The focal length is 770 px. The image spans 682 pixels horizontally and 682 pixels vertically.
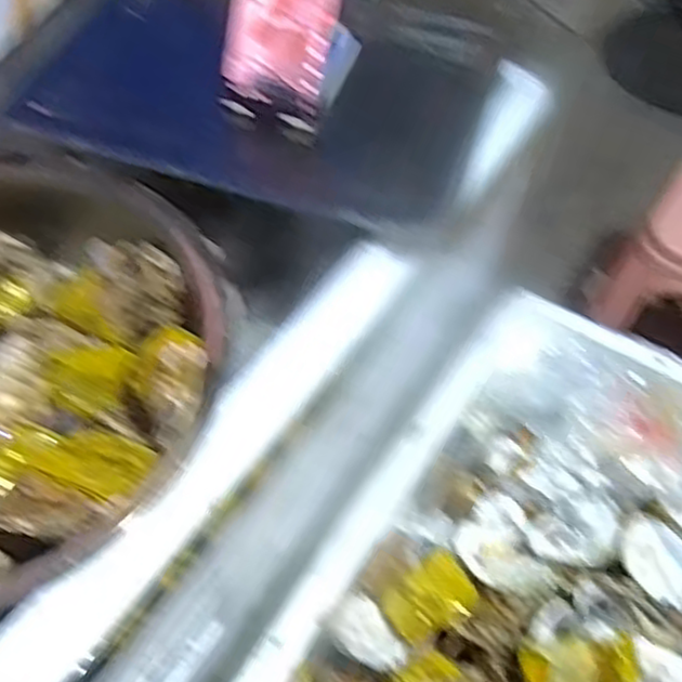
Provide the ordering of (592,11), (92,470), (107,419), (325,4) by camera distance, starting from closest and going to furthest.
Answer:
1. (92,470)
2. (107,419)
3. (325,4)
4. (592,11)

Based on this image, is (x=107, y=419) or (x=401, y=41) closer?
(x=107, y=419)

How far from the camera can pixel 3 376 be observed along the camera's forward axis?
0.468 meters

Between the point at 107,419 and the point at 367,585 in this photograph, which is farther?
the point at 367,585

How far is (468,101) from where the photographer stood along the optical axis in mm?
697

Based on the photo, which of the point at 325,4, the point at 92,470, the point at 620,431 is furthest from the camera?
the point at 620,431

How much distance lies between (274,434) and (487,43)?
435mm

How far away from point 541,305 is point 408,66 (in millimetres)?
313

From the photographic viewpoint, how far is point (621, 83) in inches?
64.34

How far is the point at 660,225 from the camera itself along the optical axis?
1108mm

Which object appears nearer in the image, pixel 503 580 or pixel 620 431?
pixel 503 580

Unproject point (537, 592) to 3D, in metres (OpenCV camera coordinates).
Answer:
(0.172, 0.221, 0.679)

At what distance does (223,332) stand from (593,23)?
1.573 metres

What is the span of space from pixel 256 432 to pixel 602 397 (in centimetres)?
50.4

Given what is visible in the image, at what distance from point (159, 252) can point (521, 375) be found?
466 millimetres

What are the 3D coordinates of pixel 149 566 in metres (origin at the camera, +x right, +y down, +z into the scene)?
(-0.099, 0.116, 0.397)

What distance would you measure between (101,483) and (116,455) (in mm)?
18

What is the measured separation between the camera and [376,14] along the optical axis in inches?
27.96

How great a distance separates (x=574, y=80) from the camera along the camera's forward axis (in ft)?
5.138

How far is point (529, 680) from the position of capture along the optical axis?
0.619 m

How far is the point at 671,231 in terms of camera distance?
1.103 metres

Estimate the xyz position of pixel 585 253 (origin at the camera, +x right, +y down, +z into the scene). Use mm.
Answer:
(438, -157, 1386)

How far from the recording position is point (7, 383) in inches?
18.42
